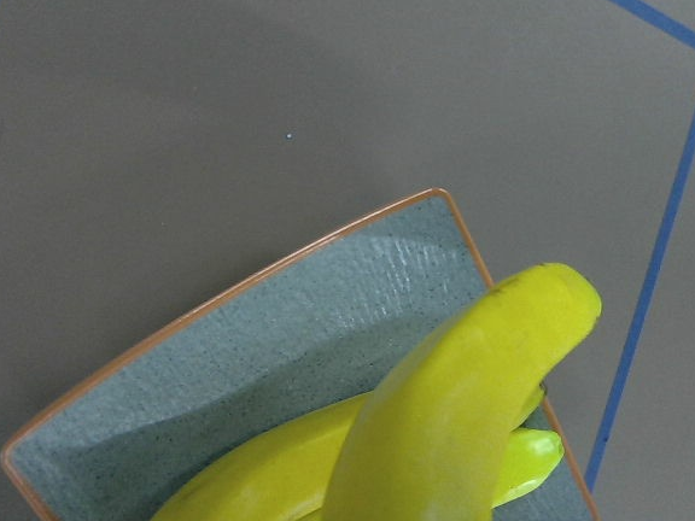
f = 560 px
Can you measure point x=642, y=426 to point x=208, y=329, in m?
roughly 0.315 meters
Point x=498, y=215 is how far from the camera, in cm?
roughly 33.3 centimeters
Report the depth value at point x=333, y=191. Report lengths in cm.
roughly 29.9 centimeters
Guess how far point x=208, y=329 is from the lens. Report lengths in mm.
roughly 235 millimeters
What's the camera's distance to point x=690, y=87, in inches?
roughly 14.4 inches
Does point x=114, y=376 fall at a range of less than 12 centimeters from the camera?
no
